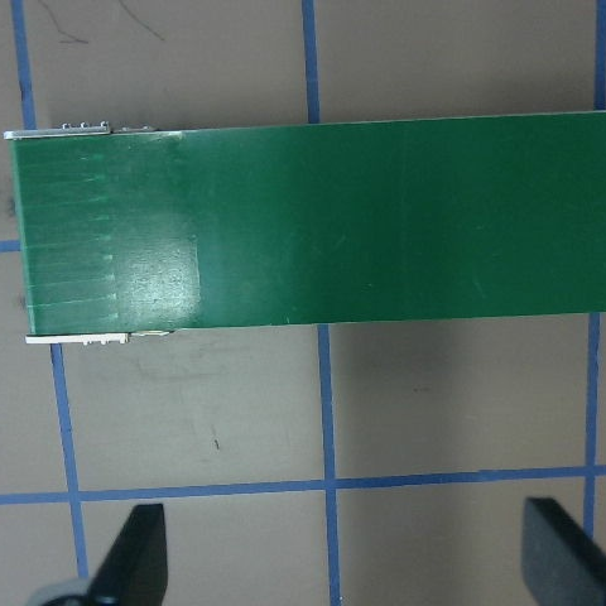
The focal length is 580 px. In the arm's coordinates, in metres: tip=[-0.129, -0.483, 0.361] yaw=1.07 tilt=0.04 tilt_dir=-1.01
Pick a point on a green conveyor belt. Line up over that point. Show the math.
Green conveyor belt: pixel (552, 213)
Spot straight below the gripper: (317, 327)
Offset right in the image ≈ 0.175 m
Offset up in the image ≈ 0.086 m
Image right, in the arm's axes = (cos(yaw), sin(yaw)) = (cos(1.07), sin(1.07)) = (0.480, 0.877)
Image up, in the arm's axes = (-sin(yaw), cos(yaw)) = (-0.877, 0.480)
Move = offset right × image right + offset up × image up = 0.175 × (0.480, 0.877) + 0.086 × (-0.877, 0.480) = (0.009, 0.195) m
Goal = tip + move = (-0.129, -0.483) + (0.009, 0.195) = (-0.120, -0.288) m
Distance to move = √(0.009² + 0.195²) = 0.195 m
Lined up to begin with (within 0.02 m)? 0.195 ≥ 0.02, so no
